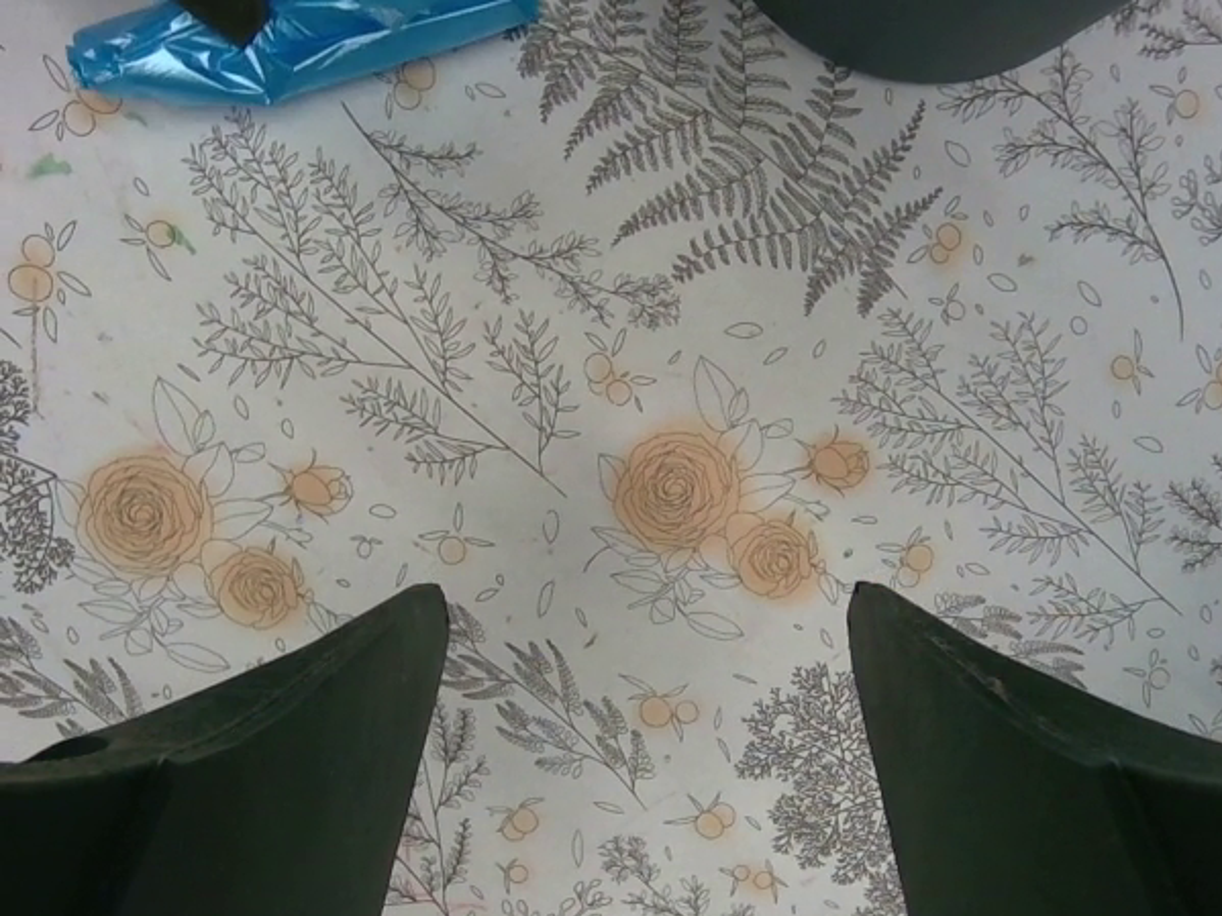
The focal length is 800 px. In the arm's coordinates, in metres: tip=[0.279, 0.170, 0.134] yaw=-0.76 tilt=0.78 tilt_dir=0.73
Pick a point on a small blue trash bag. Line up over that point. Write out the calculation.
Small blue trash bag: at (156, 52)
Spot straight below the gripper: (619, 521)
Offset right in the picture ≈ -0.132 m
Offset up in the picture ≈ 0.136 m
Picture right, in the arm's axes = (cos(yaw), sin(yaw)) = (cos(-0.76), sin(-0.76)) = (0.725, -0.689)
Picture up, in the arm's axes = (-sin(yaw), cos(yaw)) = (0.689, 0.725)
Move = offset right × picture right + offset up × picture up = -0.132 × (0.725, -0.689) + 0.136 × (0.689, 0.725) = (-0.002, 0.190) m
Goal = tip + move = (0.279, 0.170) + (-0.002, 0.190) = (0.277, 0.360) m
Length of the move = √((-0.002)² + 0.190²) = 0.190 m
Lined up to begin with (within 0.02 m)? 0.190 ≥ 0.02, so no
